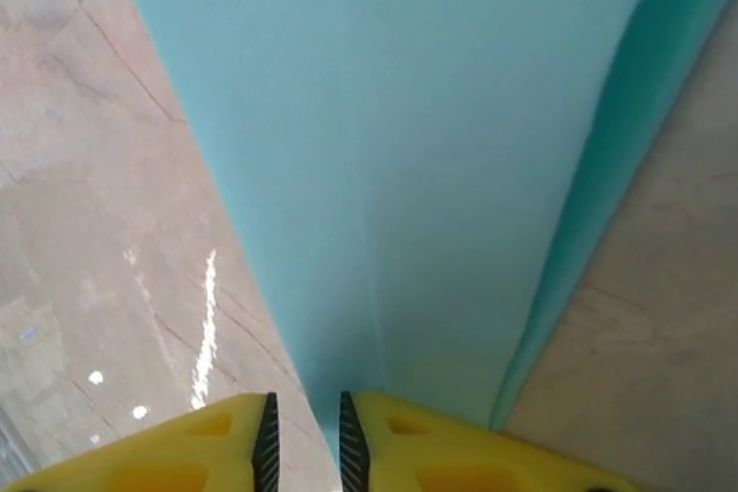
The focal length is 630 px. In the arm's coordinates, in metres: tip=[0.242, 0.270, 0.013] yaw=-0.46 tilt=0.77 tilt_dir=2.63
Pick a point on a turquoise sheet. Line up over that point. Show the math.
Turquoise sheet: pixel (431, 15)
Where the gripper would land: (339, 402)
Error right in the image ≈ 0.012 m
Error up in the image ≈ 0.059 m
Image right, in the arm's axes = (cos(yaw), sin(yaw)) = (cos(-0.46), sin(-0.46)) = (0.896, -0.444)
Image up, in the arm's axes = (-sin(yaw), cos(yaw)) = (0.444, 0.896)
Move = error right × image right + error up × image up = 0.012 × (0.896, -0.444) + 0.059 × (0.444, 0.896) = (0.037, 0.048) m
Target = tip + move = (0.242, 0.270) + (0.037, 0.048) = (0.279, 0.318) m
Length of the move = √(0.037² + 0.048²) = 0.061 m
Lined up to begin with (within 0.02 m)? 0.061 ≥ 0.02, so no
